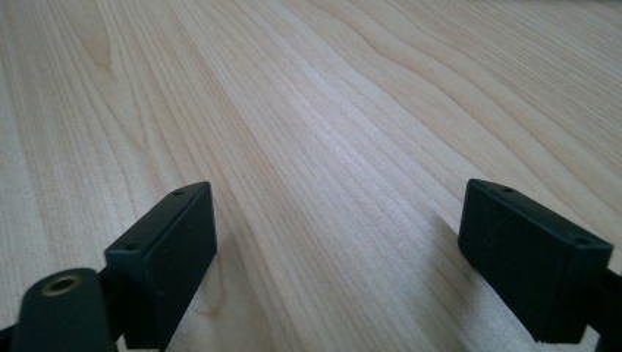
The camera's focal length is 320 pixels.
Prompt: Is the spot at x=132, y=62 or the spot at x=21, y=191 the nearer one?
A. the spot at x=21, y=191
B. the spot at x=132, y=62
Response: A.

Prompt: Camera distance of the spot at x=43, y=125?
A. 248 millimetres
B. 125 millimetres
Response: B.

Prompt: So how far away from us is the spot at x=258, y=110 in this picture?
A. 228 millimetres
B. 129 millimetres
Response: B.

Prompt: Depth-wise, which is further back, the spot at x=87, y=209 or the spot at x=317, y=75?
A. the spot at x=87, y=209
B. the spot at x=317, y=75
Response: B.

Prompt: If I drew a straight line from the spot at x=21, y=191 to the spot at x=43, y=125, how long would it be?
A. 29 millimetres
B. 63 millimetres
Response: A.

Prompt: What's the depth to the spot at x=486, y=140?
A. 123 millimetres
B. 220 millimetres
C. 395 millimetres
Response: A.

